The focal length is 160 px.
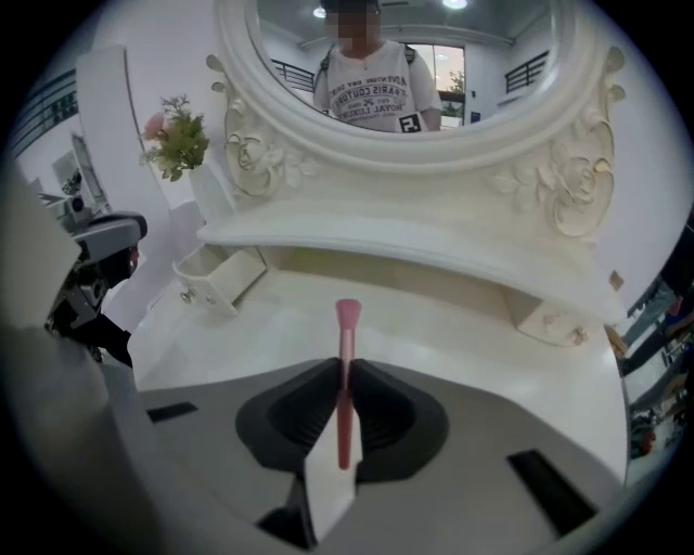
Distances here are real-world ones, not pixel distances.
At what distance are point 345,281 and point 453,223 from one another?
17.2cm

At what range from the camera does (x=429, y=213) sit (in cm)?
20.1

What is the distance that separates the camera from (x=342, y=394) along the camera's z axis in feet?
0.324

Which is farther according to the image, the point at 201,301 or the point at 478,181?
the point at 201,301

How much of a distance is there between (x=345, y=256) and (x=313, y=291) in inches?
3.56

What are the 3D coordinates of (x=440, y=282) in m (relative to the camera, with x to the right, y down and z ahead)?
(0.142, 0.005, 0.230)

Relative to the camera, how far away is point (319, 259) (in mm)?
292

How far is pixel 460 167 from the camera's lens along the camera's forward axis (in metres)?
0.152

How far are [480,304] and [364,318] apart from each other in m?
0.169

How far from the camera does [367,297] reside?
0.743ft

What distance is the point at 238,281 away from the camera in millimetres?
225

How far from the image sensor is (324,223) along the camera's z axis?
19.9cm

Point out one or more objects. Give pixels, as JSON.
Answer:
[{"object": "makeup brush", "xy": [348, 315]}, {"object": "mirror", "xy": [401, 65]}]

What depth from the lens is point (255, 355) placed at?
176 millimetres

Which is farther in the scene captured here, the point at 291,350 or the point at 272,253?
the point at 272,253

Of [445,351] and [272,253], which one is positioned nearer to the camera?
[445,351]

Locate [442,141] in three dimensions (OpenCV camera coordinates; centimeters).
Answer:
(11.2, -16.2, 14.2)

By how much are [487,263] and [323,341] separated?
19.3 cm
